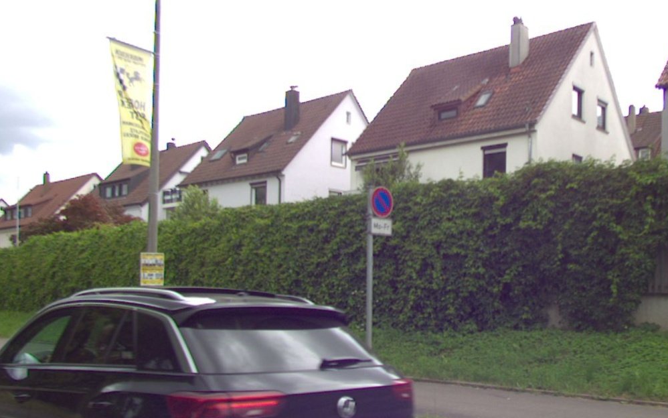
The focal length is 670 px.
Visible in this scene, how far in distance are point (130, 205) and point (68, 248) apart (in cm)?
2138

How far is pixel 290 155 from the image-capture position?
121ft

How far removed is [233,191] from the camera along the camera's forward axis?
39.2 metres

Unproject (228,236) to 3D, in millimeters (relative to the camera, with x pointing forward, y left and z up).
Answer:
(18921, 2846, -759)

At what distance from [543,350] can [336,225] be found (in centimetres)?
595

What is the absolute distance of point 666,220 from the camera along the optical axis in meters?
10.5

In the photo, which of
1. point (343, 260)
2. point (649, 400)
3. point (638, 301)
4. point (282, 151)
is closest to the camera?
point (649, 400)

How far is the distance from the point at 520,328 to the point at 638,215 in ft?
9.82

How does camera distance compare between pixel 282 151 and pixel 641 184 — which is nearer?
pixel 641 184

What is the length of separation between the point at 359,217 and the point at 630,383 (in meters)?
7.98

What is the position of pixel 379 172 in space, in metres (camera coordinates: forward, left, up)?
(30.95, -2.17, 1.59)

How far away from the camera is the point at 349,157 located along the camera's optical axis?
129 ft

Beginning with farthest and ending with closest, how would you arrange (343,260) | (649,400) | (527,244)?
(343,260), (527,244), (649,400)

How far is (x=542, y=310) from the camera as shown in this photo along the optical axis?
12103 mm

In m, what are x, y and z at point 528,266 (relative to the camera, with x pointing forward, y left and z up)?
(12.09, -3.63, -1.04)

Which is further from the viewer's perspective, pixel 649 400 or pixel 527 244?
pixel 527 244

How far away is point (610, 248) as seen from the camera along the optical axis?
36.7ft

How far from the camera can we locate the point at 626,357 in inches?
378

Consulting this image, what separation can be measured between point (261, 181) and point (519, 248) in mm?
26257

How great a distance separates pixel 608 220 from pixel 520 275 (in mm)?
1929

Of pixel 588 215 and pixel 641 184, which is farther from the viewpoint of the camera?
pixel 588 215

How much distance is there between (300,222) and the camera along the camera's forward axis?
16919mm

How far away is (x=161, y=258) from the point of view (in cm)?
1843
